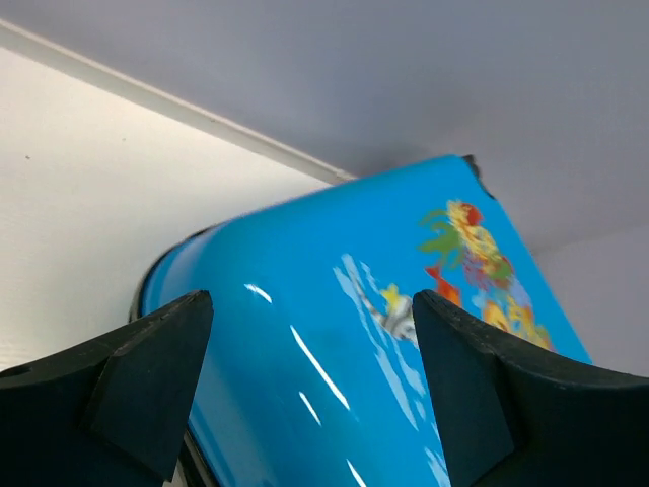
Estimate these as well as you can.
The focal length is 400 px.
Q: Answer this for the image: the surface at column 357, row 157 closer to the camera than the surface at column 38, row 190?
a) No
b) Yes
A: a) No
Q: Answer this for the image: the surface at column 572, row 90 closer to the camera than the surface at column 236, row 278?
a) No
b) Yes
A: a) No
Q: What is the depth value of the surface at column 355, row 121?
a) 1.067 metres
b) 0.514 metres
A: b) 0.514 metres
